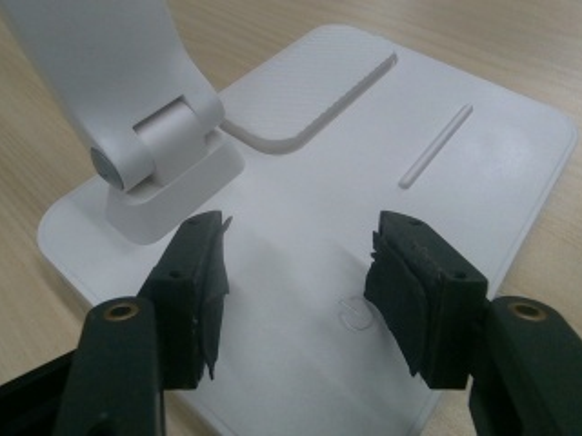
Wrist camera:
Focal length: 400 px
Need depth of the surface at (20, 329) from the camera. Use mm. 116 mm
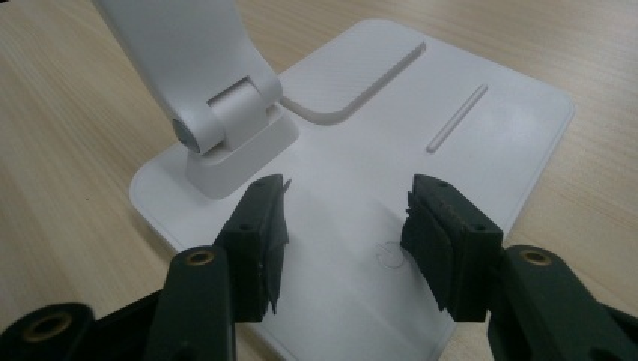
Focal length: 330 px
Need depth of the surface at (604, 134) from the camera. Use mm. 156 mm
